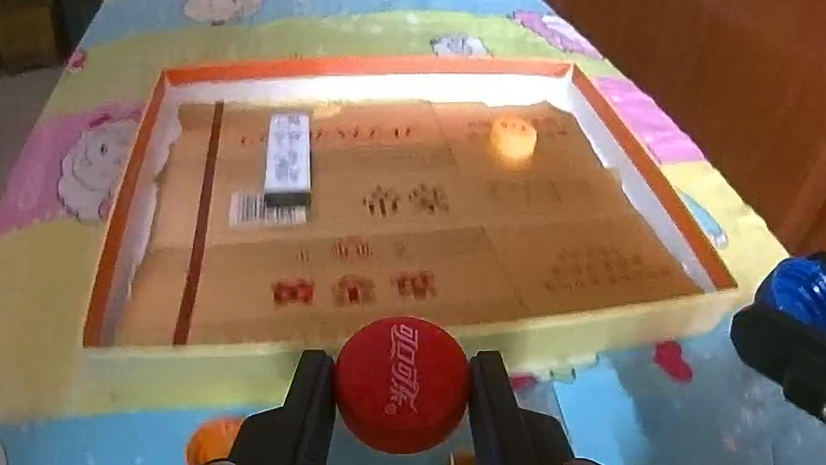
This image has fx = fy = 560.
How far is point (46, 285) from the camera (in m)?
0.248
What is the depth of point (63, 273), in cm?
25.5
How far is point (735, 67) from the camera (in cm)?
55.3
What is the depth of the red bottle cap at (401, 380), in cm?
12.4
